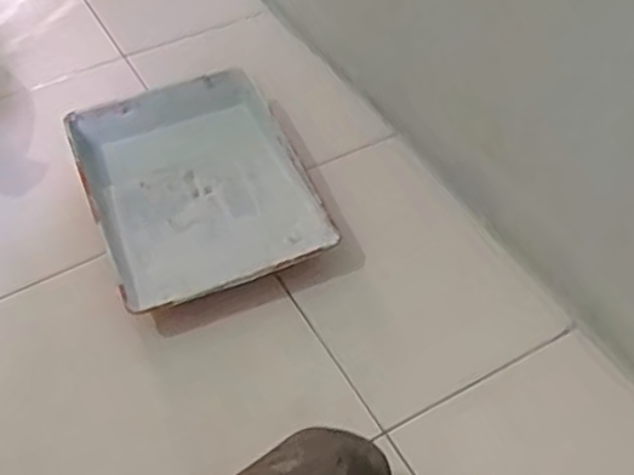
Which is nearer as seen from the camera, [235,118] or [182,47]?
[235,118]

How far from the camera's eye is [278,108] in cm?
115.9

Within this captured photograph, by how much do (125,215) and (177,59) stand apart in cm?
38.0

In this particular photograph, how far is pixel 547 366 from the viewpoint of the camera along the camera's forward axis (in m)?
0.870

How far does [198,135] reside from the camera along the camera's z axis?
1127 mm

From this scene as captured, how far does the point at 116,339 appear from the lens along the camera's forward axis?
0.901 meters

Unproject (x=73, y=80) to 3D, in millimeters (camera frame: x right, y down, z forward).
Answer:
(-400, -257, 1217)

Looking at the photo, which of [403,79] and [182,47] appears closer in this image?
[403,79]

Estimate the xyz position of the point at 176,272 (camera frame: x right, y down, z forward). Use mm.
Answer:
(-183, 45, 968)

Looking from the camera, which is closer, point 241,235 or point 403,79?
point 241,235

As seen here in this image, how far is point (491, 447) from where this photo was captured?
0.835 meters

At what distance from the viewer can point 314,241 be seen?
0.923 meters

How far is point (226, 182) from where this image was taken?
1.011 m

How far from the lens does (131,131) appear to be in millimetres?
1091

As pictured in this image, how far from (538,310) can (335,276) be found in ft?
0.828

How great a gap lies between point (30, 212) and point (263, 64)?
443 mm

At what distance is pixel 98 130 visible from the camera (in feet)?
3.530

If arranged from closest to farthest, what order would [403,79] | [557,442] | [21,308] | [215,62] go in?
1. [557,442]
2. [21,308]
3. [403,79]
4. [215,62]

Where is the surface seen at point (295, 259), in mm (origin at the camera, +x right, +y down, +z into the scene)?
(-27, 27, 906)

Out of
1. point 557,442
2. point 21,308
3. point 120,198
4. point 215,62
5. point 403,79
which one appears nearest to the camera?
point 557,442

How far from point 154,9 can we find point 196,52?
30.7 centimetres

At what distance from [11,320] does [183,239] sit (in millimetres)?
235

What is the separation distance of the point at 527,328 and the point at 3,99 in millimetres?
857
